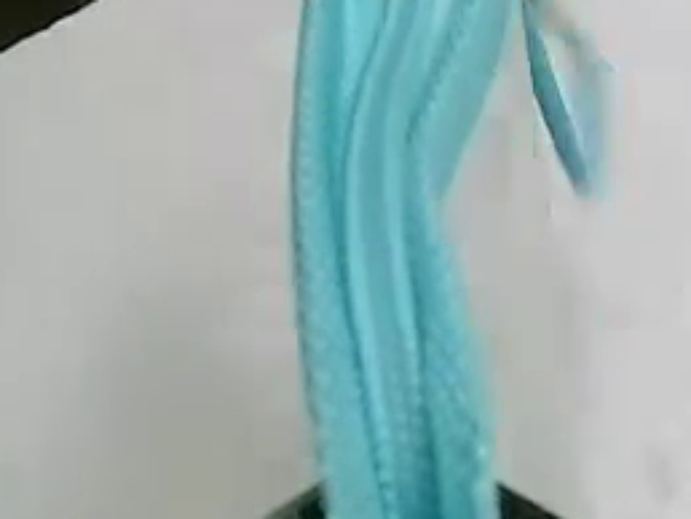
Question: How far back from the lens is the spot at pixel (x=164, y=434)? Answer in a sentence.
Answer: From the lens, the spot at pixel (x=164, y=434) is about 36.9 centimetres away.

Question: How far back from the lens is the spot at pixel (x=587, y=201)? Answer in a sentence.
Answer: From the lens, the spot at pixel (x=587, y=201) is about 33.2 centimetres away.

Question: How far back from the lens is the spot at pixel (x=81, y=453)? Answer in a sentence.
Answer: From the lens, the spot at pixel (x=81, y=453) is about 37.9 centimetres away.

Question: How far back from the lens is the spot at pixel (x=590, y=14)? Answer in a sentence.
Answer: From the lens, the spot at pixel (x=590, y=14) is about 35.1 centimetres away.

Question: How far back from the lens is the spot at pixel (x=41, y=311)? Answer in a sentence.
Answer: From the lens, the spot at pixel (x=41, y=311) is about 40.5 centimetres away.

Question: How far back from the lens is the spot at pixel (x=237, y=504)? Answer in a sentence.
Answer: From the lens, the spot at pixel (x=237, y=504) is about 35.0 centimetres away.

